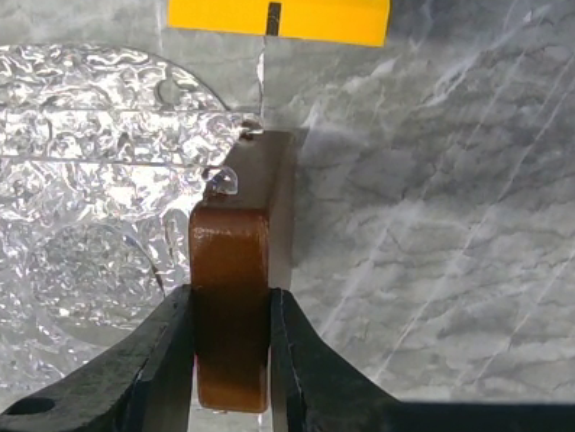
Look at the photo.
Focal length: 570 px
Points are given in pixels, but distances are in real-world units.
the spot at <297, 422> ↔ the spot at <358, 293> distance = 158 millimeters
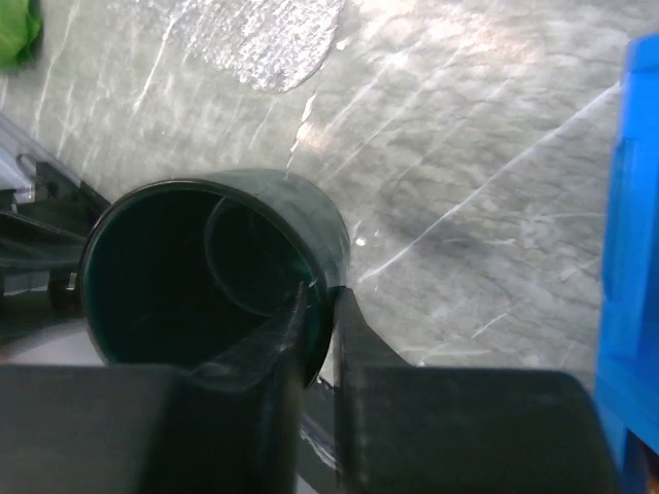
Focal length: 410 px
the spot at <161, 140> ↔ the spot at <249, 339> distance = 368 millimeters
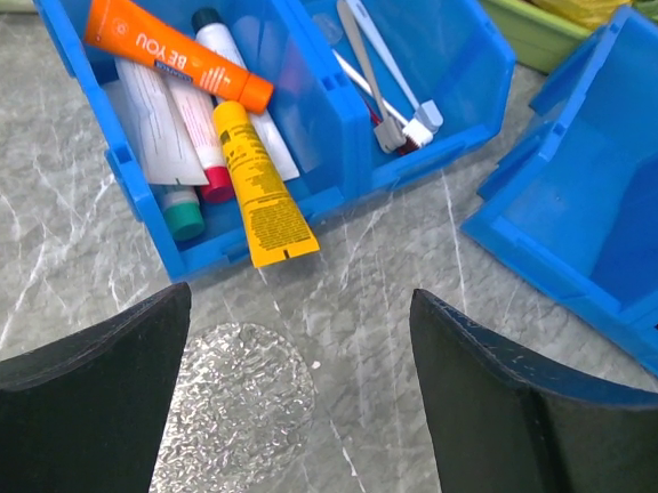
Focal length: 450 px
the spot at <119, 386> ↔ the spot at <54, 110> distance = 362 millimeters
